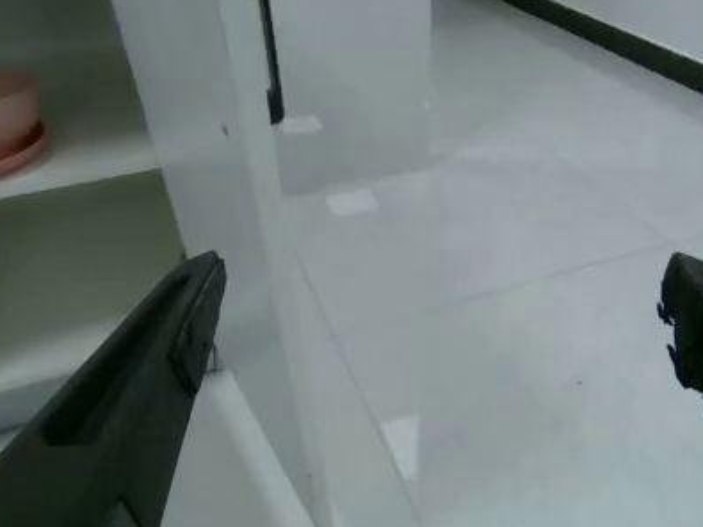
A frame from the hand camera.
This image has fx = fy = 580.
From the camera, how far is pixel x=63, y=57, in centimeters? The camera is 104 cm from pixel x=63, y=57.
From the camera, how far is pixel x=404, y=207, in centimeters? The camera is 134 cm from pixel x=404, y=207.
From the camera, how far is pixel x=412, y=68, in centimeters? The camera is 141 cm from pixel x=412, y=68.
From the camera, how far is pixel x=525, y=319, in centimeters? The camera is 103 cm from pixel x=525, y=319.
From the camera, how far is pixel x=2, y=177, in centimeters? The camera is 73 cm from pixel x=2, y=177.
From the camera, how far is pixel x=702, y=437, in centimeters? The camera is 81 cm from pixel x=702, y=437.
